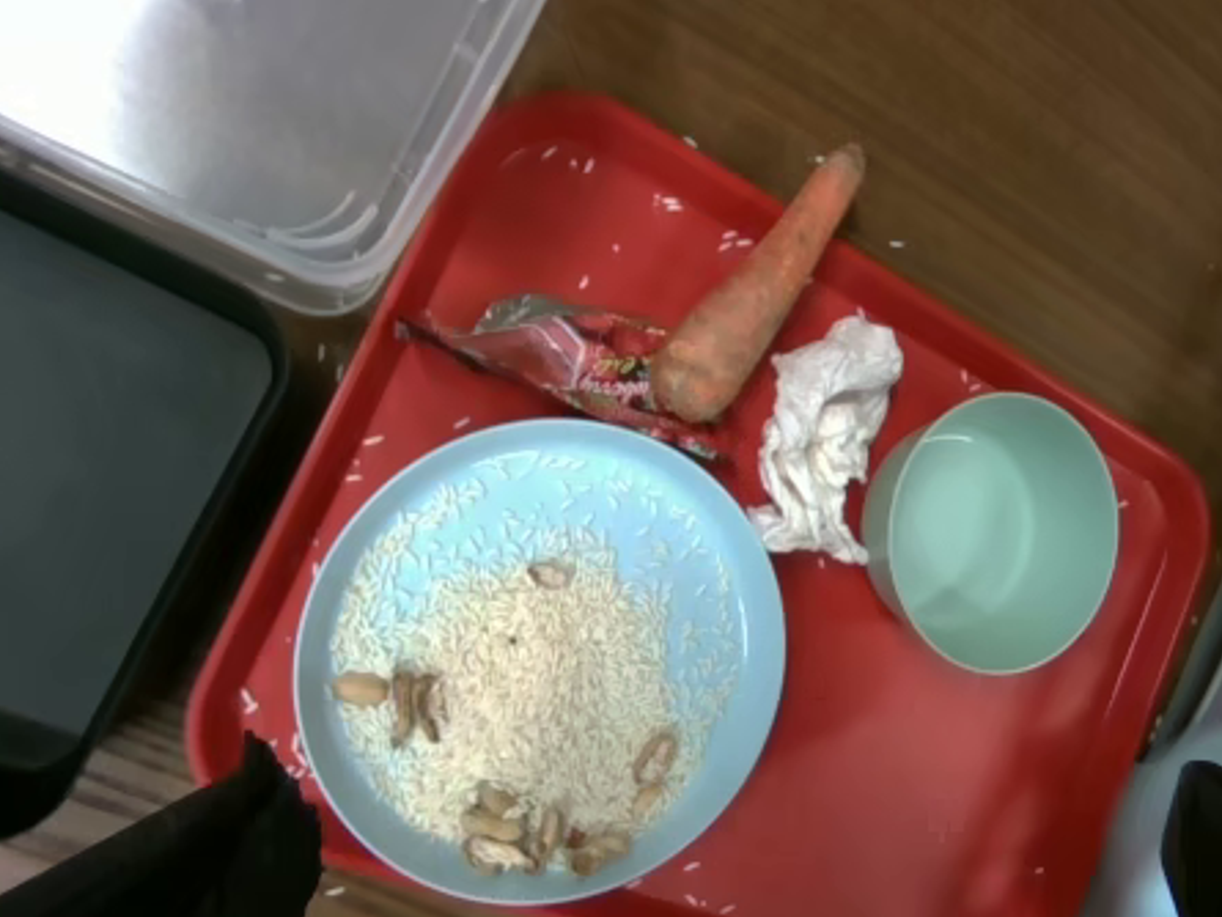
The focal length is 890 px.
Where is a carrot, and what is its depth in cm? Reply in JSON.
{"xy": [712, 355], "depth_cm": 33.7}
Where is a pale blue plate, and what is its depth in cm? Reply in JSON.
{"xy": [553, 473], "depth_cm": 34.4}
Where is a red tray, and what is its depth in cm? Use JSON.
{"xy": [888, 866], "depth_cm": 41.4}
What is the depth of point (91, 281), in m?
0.294
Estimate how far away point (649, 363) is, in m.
0.350
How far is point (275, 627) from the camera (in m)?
0.317
